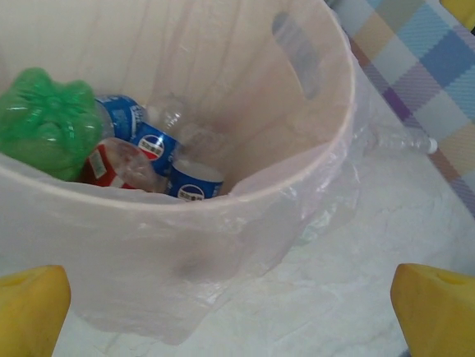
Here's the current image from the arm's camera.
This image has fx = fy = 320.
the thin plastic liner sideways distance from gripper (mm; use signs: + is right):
10
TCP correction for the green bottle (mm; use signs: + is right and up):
(-108, 10)
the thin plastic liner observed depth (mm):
315
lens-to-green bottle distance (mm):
191
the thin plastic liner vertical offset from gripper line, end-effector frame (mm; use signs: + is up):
42
